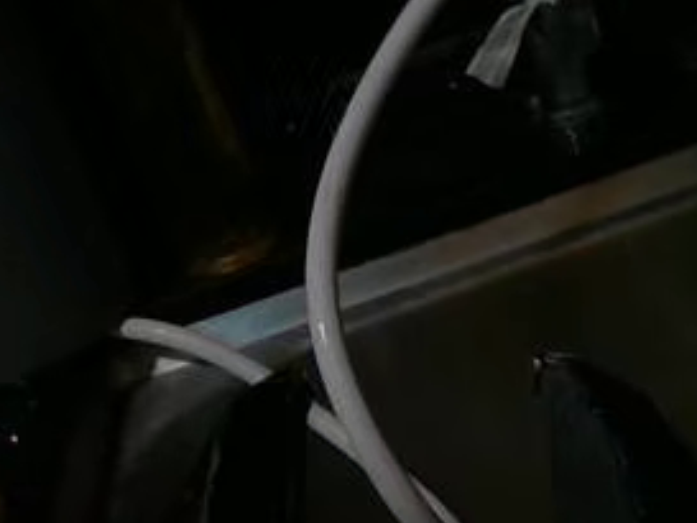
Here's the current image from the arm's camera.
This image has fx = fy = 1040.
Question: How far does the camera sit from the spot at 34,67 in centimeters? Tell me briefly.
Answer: The camera is 46.6 centimeters from the spot at 34,67.

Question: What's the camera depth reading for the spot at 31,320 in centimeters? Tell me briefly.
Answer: Approximately 47.5 centimeters.

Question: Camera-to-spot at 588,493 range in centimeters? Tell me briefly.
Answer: That's 8.9 centimeters.

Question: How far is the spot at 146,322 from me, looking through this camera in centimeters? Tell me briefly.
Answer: Around 50.4 centimeters.

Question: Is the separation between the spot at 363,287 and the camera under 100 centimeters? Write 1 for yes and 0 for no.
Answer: 1

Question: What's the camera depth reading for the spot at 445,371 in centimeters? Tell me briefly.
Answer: That's 50.7 centimeters.

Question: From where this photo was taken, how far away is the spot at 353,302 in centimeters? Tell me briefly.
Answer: About 50.5 centimeters.

